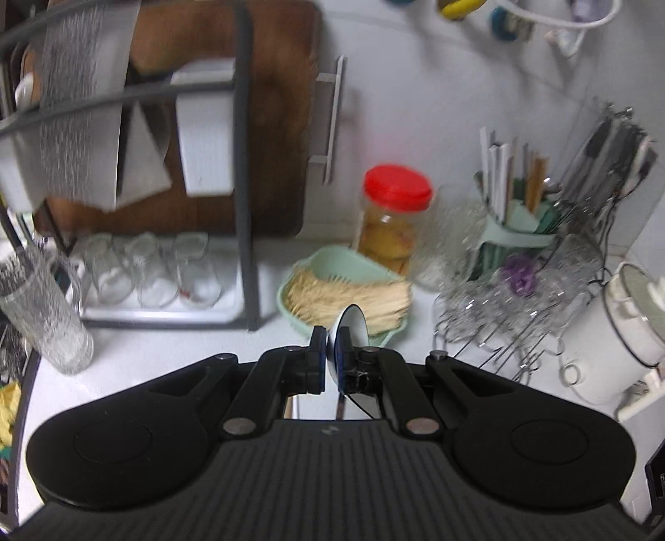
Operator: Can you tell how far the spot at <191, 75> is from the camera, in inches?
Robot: 7.2
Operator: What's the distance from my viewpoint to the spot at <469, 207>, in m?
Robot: 0.399
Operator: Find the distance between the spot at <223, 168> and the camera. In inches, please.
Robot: 9.6
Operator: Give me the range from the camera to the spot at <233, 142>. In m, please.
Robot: 0.222
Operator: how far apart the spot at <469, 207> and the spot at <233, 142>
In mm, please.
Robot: 319
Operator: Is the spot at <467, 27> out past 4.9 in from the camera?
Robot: yes
